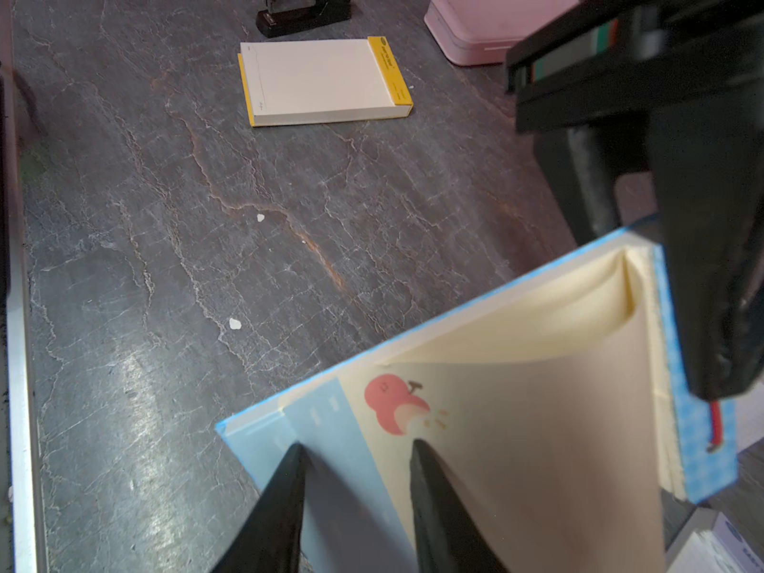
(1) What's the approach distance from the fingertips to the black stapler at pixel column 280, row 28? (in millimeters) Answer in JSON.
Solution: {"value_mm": 341}
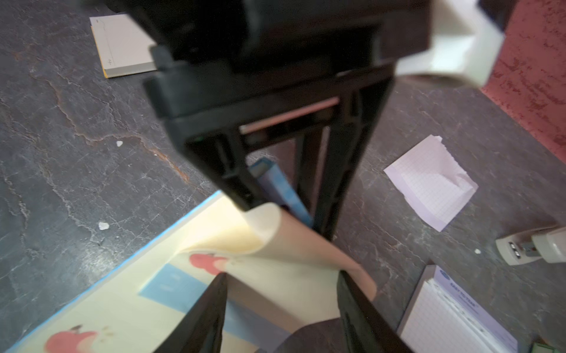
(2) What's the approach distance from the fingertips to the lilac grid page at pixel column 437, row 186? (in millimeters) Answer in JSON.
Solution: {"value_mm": 162}
